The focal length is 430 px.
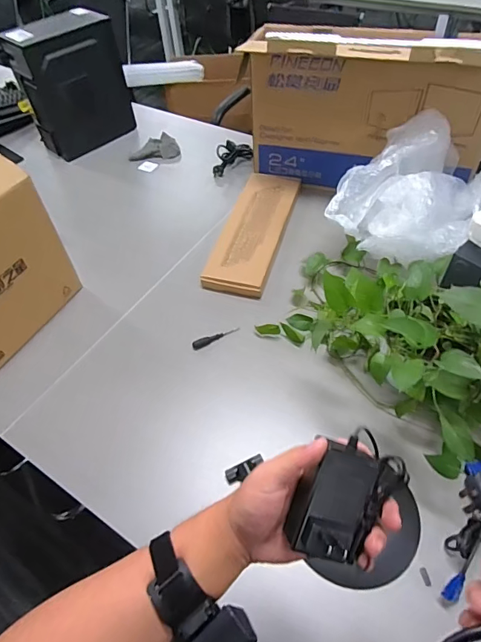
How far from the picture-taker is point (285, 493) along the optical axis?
0.348 meters

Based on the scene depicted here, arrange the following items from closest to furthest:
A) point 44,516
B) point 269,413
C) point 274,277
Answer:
point 269,413 → point 274,277 → point 44,516

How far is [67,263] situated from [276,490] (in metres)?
0.836

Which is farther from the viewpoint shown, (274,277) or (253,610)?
(274,277)

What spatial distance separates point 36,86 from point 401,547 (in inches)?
60.47

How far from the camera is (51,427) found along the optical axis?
85.0cm

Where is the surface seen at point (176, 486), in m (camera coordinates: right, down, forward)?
(-0.128, 0.331, 0.853)

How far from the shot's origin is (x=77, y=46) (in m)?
1.287

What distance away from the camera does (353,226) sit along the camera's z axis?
96.6cm

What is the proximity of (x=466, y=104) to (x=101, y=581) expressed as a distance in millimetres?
1145

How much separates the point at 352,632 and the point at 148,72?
218.7 cm

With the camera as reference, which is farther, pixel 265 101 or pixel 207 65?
pixel 207 65

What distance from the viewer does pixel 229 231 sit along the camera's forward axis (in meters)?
1.131

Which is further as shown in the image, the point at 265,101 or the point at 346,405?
the point at 265,101

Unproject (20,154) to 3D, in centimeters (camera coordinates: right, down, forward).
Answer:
(-76.9, -58.1, 148.6)

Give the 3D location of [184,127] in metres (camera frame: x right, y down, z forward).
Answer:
(-0.197, -0.676, 1.487)

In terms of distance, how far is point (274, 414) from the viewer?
0.883 m

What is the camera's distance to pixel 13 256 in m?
0.864

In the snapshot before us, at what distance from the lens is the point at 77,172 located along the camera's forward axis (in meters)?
1.471

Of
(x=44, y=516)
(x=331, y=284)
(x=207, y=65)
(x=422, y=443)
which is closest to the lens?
(x=331, y=284)

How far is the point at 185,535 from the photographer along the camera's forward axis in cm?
36.8

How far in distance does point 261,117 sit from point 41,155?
0.829 meters

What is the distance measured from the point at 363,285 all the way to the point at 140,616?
0.559 metres
